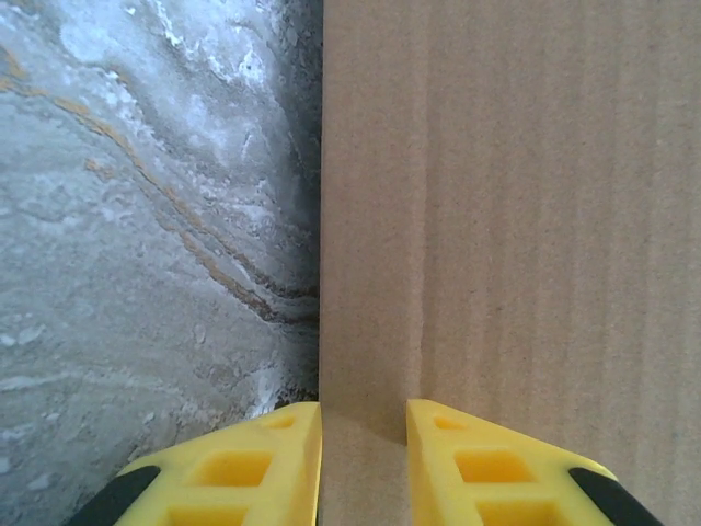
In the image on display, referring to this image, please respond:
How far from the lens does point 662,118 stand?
0.349 feet

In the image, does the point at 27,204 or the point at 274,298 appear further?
the point at 274,298

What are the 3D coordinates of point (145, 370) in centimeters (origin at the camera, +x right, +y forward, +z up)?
(-3.8, 7.7, -1.9)

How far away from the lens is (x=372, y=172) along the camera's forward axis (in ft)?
0.31

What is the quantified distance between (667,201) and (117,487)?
0.429 ft

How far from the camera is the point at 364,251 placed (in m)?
0.10

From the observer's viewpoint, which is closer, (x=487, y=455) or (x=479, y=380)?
(x=487, y=455)

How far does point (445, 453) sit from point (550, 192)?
6.8 cm

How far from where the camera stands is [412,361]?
0.10 m

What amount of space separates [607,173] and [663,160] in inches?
0.62

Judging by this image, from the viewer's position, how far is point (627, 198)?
0.11 m

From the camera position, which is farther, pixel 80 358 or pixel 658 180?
pixel 658 180

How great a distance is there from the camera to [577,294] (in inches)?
4.16

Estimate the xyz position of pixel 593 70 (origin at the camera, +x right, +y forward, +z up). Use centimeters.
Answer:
(5.7, 10.3, 4.7)

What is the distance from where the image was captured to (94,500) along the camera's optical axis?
0.06 meters

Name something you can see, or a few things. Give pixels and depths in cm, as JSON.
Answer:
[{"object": "cardboard", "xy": [527, 219], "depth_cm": 10.3}]

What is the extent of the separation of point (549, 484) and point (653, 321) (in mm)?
72

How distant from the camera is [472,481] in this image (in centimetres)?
7.1
